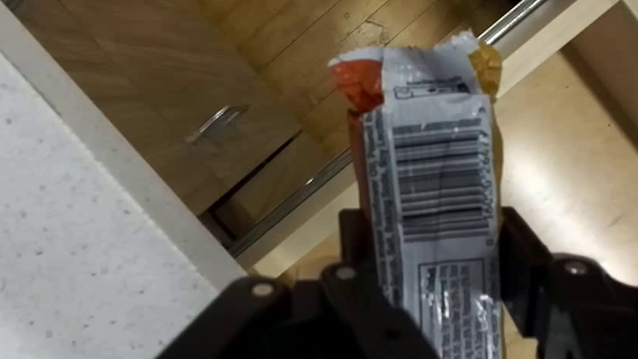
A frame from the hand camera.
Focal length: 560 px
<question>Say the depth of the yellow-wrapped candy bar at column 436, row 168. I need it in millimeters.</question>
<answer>From the lens, the yellow-wrapped candy bar at column 436, row 168 is about 153mm away.</answer>
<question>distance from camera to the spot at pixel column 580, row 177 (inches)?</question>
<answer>The estimated depth of the spot at pixel column 580, row 177 from the camera is 13.9in.</answer>
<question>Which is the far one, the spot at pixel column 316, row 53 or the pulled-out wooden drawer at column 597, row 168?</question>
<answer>Of the spot at pixel column 316, row 53 and the pulled-out wooden drawer at column 597, row 168, the camera is farther from the spot at pixel column 316, row 53.</answer>
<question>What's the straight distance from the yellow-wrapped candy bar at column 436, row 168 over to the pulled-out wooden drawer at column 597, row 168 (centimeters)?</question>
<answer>The estimated distance from the pulled-out wooden drawer at column 597, row 168 to the yellow-wrapped candy bar at column 436, row 168 is 24.5cm.</answer>
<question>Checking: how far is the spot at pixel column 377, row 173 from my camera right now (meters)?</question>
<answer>The camera sees the spot at pixel column 377, row 173 at a depth of 0.157m.</answer>
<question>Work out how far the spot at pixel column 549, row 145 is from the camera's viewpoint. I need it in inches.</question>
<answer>The range from the camera to the spot at pixel column 549, row 145 is 13.8in.</answer>
